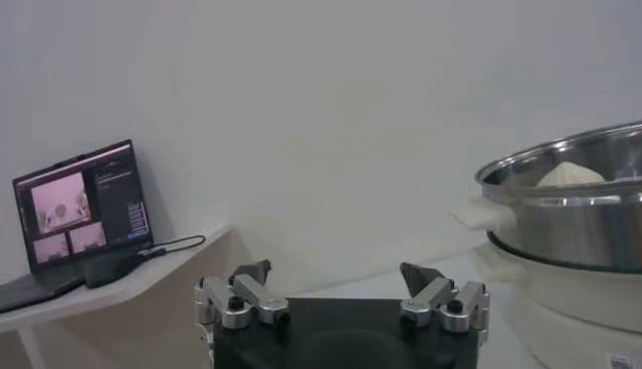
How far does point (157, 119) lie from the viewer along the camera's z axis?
0.800 metres

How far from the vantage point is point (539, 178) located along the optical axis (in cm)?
45.6

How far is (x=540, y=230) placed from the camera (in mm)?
295

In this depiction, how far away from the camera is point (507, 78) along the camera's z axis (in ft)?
2.188

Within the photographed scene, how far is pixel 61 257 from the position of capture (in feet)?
2.667

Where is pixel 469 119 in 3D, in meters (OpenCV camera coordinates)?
(0.307, -0.134, 0.686)

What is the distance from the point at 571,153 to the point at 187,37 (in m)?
0.789

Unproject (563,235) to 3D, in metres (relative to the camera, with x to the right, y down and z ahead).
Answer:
(0.205, 0.043, 0.277)

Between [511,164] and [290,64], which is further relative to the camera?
[290,64]

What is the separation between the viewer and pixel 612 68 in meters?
0.633

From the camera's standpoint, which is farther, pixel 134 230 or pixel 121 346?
pixel 121 346

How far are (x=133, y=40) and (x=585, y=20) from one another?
0.967 meters

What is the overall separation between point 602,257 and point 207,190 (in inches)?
28.54

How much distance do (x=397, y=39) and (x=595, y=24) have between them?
0.367m

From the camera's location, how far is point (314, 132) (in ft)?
2.427

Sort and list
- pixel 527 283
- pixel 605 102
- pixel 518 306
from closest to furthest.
pixel 527 283 → pixel 518 306 → pixel 605 102

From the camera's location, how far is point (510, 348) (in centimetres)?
40.8
